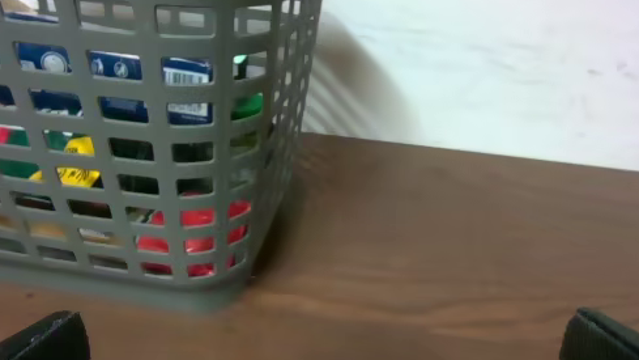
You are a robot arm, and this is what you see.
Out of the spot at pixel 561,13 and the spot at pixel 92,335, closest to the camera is the spot at pixel 92,335.
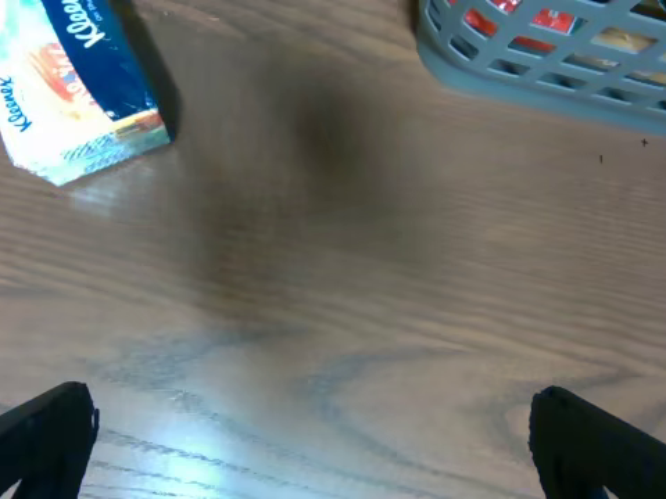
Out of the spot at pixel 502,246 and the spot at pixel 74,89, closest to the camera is the spot at pixel 74,89.
